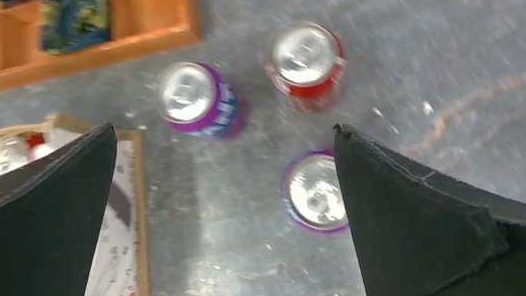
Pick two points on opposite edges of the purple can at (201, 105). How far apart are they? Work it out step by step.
Real size ≈ 6.5 cm
Endpoints: (198, 136), (206, 64)
Size in pixels = √((206 − 198)² + (136 − 64)²) = 72 px
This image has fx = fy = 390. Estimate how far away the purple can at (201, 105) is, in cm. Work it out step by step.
Distance from the camera = focal length × real size ÷ size in pixels = 390 × 6.5 ÷ 72 = 35.2 cm
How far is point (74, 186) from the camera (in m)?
0.110
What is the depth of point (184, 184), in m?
0.439
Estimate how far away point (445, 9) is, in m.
0.404
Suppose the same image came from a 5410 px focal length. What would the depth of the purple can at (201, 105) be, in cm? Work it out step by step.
Distance from the camera = focal length × real size ÷ size in pixels = 5410 × 6.5 ÷ 72 = 488.4 cm
